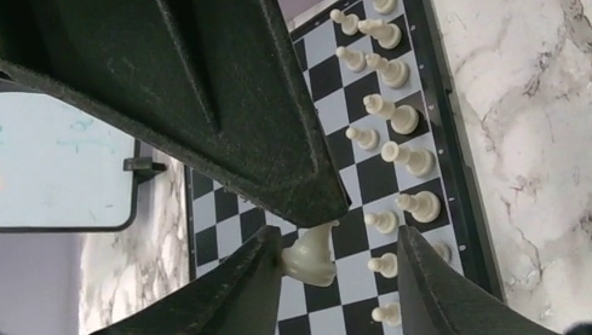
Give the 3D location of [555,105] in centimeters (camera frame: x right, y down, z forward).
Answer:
(15.5, -3.7, 29.7)

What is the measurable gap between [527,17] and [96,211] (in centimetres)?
44.9

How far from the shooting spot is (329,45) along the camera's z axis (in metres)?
0.42

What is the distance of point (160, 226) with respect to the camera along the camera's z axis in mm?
572

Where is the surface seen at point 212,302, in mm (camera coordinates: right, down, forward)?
(-14, 23, 92)

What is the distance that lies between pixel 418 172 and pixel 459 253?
0.189 feet

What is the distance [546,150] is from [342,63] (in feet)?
0.56

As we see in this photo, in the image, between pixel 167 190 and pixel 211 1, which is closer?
pixel 211 1

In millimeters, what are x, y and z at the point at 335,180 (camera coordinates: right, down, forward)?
(10, 3, 129)

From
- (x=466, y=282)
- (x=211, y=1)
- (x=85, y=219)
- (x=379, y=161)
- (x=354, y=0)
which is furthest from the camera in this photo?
(x=85, y=219)

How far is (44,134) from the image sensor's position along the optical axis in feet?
1.89

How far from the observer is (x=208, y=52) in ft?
0.42

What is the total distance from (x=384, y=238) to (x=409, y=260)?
238 millimetres

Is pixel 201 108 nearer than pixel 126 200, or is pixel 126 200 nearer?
pixel 201 108

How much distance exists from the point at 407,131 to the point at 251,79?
23.2 cm

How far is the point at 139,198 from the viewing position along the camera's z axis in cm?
61.1

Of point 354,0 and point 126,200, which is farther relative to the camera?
point 126,200

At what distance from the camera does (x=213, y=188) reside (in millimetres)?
489

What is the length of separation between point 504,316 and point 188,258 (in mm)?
471

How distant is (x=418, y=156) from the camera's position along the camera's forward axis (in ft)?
1.06

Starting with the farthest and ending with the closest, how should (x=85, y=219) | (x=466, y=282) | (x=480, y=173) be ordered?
(x=85, y=219) > (x=480, y=173) > (x=466, y=282)

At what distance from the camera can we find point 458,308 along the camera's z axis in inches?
3.33

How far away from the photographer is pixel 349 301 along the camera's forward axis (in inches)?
14.11
